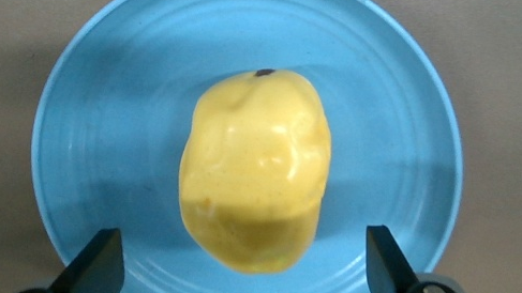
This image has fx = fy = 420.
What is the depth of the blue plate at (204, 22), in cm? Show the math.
Physical size: about 19.3 cm
Opposite edges: (32, 152), (460, 152)
Size in pixels = 460 - 32 = 428 px
Distance from the camera = focal length * physical size / size in pixels = 420 * 19.3 / 428 = 18.9 cm
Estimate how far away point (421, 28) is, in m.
0.192
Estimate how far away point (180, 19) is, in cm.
18.5
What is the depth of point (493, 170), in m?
0.205
